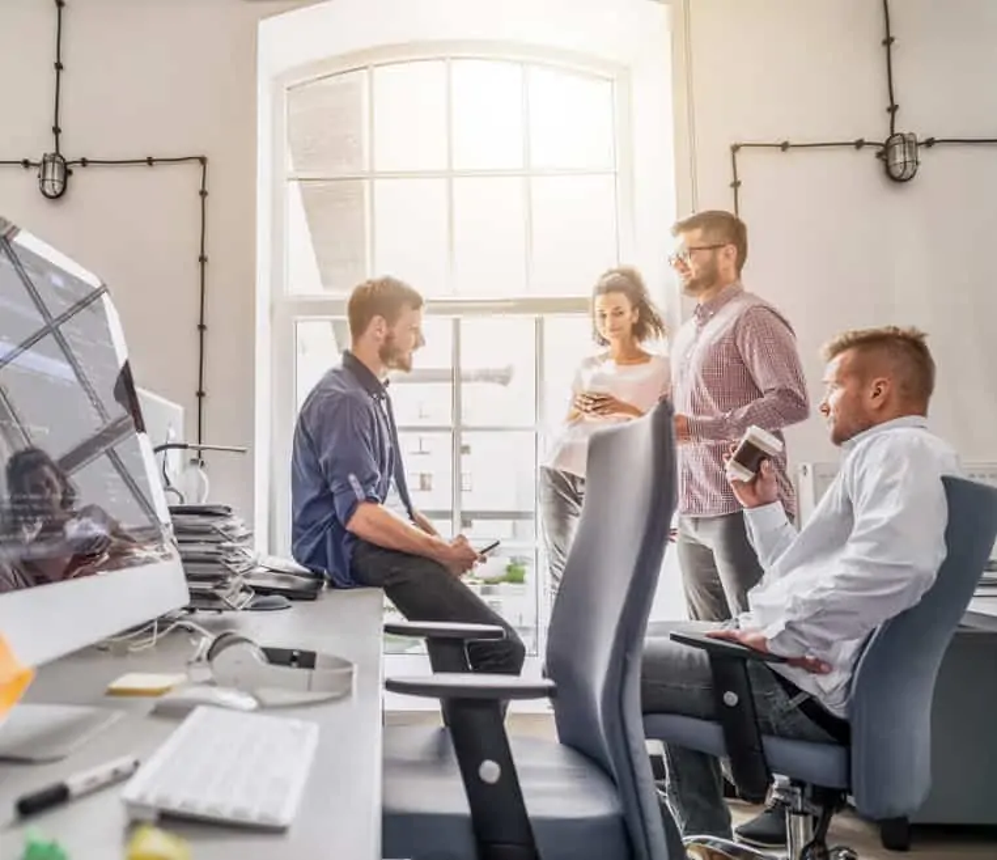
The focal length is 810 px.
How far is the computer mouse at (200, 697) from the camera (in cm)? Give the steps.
Opposite edges: (153, 708), (258, 701)
True span across the view ≈ 9.8 cm
Apparent span = √((258 - 153)² + (708 - 701)²) = 105 px
Depth = focal length · true span / apparent span = 810 · 9.8 / 105 = 75.6 cm
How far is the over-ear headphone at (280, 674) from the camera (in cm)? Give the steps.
Opposite edges: (205, 659), (350, 692)
True span across the view ≈ 15.1 cm
Apparent span = √((350 - 205)² + (692 - 659)²) = 149 px
Depth = focal length · true span / apparent span = 810 · 15.1 / 149 = 82.1 cm
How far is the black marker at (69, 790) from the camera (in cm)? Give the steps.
Opposite edges: (15, 809), (139, 762)
True span across the view ≈ 8.6 cm
Apparent span = √((139 - 15)² + (809 - 762)²) = 133 px
Depth = focal length · true span / apparent span = 810 · 8.6 / 133 = 52.4 cm
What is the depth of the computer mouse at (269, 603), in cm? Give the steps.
Opposite edges: (249, 602), (290, 604)
True span across the view ≈ 7.5 cm
Apparent span = √((290 - 249)² + (604 - 602)²) = 41 px
Depth = focal length · true span / apparent span = 810 · 7.5 / 41 = 148.2 cm
